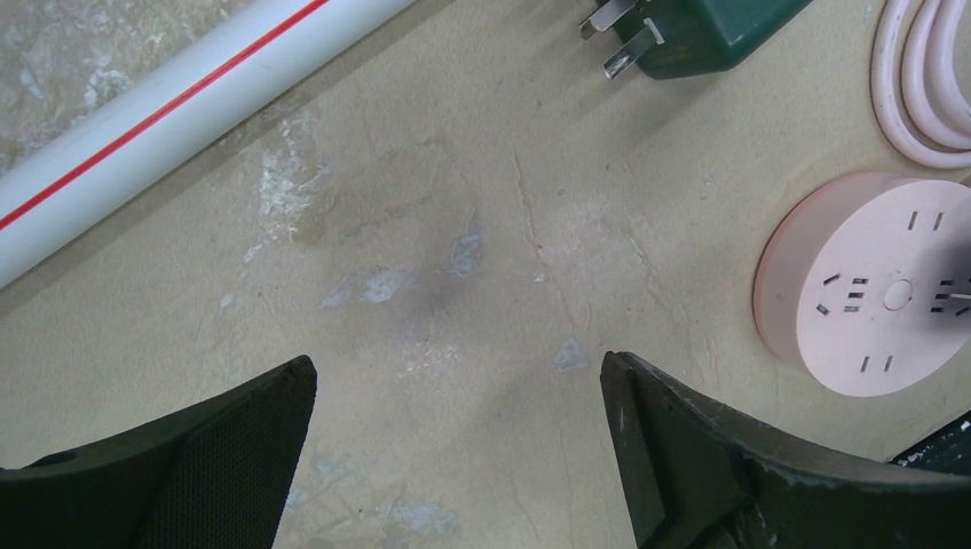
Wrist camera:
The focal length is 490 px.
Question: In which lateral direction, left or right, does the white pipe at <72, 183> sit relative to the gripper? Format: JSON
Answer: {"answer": "left"}

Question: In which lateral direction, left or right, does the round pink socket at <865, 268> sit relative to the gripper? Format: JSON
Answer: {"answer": "right"}

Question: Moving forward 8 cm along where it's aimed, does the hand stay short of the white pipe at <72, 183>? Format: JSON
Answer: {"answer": false}

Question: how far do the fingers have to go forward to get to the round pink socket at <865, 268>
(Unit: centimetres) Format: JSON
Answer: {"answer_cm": 5.8}

